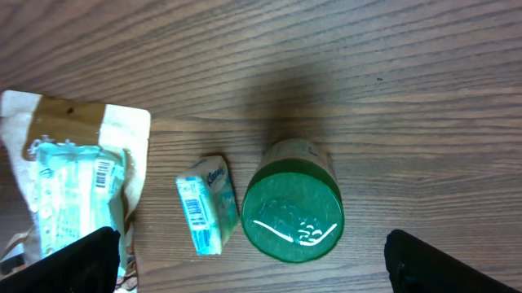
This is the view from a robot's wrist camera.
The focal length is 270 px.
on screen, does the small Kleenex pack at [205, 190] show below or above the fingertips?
above
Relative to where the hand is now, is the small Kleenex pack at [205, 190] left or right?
left
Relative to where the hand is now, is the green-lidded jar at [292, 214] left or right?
right
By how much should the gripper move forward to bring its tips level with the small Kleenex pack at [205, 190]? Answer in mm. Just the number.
102
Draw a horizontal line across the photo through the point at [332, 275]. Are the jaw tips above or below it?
above
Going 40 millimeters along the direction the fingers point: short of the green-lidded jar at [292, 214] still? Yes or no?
yes
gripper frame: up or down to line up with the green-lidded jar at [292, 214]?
down
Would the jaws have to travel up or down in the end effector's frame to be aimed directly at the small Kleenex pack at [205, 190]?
down
